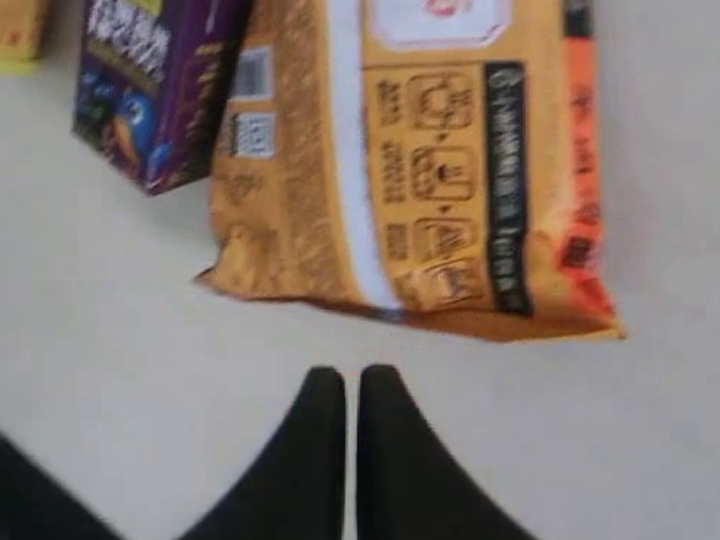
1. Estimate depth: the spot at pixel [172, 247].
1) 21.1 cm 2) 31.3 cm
2
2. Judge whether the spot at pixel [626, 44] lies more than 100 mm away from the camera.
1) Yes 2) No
1
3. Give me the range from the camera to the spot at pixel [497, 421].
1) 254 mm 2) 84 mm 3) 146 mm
1
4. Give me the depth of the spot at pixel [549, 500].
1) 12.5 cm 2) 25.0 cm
2
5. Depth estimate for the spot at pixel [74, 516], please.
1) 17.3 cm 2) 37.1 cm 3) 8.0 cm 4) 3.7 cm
2
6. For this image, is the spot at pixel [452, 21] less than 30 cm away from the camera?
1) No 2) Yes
2
